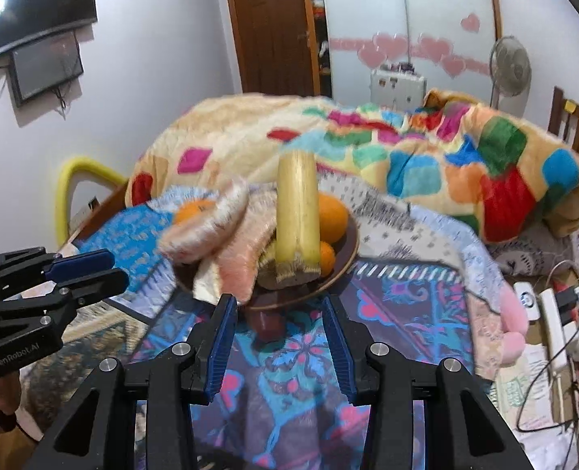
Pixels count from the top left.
Query: How much distance lies between the small dark red fruit at (x=267, y=324) and the yellow tube at (x=64, y=182), point to point? [inches]
Result: 51.0 inches
Query: How much distance lies between pixel (x=361, y=96) and the brown plate at (x=348, y=256), point to point? [inches]
Result: 74.9 inches
Query: How much distance lies between pixel (x=441, y=175) and pixel (x=485, y=175), point to point? [inches]
Result: 4.5 inches
